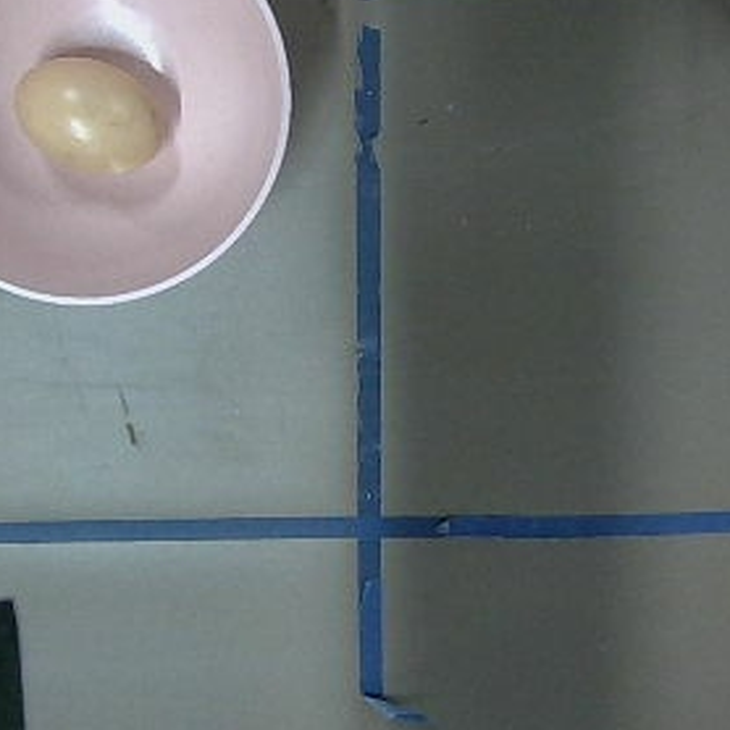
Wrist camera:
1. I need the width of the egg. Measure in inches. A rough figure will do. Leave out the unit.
2
